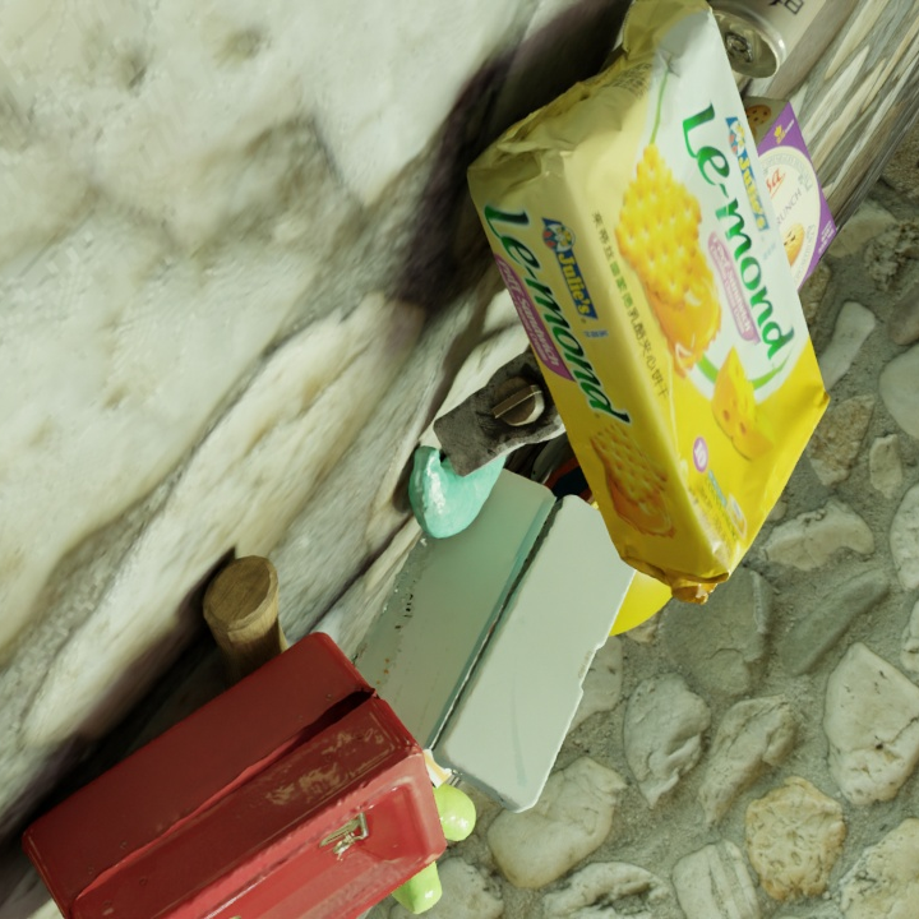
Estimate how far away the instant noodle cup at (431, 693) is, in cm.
87.5
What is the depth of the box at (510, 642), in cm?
71.0
